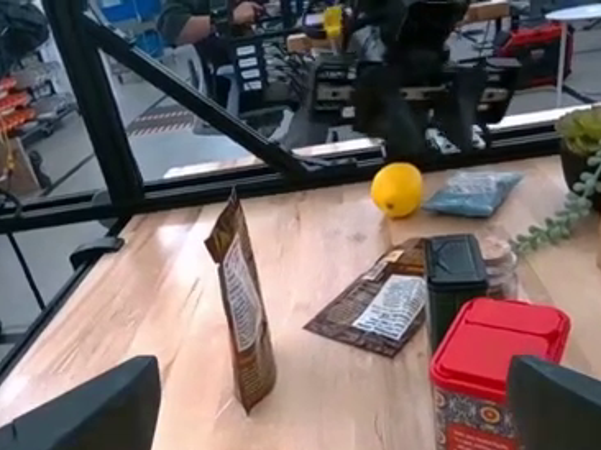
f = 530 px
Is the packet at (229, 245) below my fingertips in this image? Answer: No.
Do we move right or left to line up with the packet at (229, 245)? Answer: Left.
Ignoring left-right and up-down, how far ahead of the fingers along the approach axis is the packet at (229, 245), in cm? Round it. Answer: 19 centimetres.
